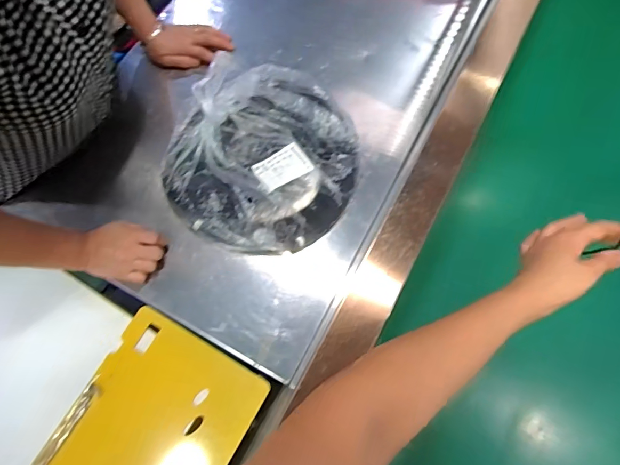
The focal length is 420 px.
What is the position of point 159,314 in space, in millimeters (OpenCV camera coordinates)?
(-224, 122, 614)

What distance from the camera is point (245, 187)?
1.943ft

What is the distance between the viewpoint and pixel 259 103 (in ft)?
2.129

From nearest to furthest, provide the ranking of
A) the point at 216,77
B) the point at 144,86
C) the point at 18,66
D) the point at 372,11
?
1. the point at 18,66
2. the point at 216,77
3. the point at 144,86
4. the point at 372,11

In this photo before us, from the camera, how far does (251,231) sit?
0.607 metres

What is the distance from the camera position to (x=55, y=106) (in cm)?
48.4

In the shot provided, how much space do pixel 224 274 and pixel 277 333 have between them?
116mm

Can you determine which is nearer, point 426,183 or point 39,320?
point 426,183

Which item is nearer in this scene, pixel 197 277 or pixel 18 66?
pixel 18 66

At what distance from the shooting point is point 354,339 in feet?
1.416

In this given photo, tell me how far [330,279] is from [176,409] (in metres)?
0.286

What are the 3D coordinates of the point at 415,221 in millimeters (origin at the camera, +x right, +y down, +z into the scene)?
(115, -12, 474)

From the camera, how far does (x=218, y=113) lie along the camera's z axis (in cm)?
62.1

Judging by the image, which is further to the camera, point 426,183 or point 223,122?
point 223,122

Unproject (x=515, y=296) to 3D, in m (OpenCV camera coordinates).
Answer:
(0.196, 0.061, 0.418)

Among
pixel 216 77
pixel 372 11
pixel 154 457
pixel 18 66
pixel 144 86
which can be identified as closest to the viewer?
pixel 18 66

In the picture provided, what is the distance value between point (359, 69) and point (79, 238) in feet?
1.802

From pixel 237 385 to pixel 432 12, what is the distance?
769 mm

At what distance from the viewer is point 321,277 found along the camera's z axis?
0.640 m

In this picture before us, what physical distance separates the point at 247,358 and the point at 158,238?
0.706 ft

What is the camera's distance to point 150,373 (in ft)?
1.933

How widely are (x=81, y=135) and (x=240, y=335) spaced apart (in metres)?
0.398

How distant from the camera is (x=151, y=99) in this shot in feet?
2.419
